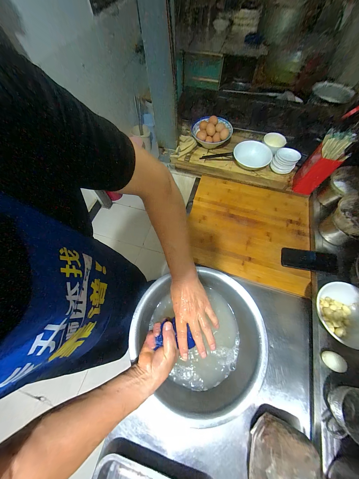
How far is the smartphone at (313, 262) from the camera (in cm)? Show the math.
Edges: (280, 257), (338, 264)
Actual size across the line of sight ≈ 20.9 cm
Apparent size = √((338 - 280)² + (264 - 257)²) = 58 px
Focal length ≈ 160 px
Depth = focal length · actual size / apparent size = 160 · 20.9 / 58 = 57.7 cm
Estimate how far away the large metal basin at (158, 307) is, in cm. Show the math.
Edges: (199, 266), (199, 427)
Actual size across the line of sight ≈ 47.3 cm
Apparent size = 427 - 266 = 161 px
Depth = focal length · actual size / apparent size = 160 · 47.3 / 161 = 47.0 cm
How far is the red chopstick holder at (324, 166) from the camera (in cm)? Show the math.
Edges: (349, 130), (299, 194)
Actual size across the line of sight ≈ 32.3 cm
Apparent size = √((349 - 299)² + (194 - 130)²) = 81 px
Depth = focal length · actual size / apparent size = 160 · 32.3 / 81 = 63.8 cm
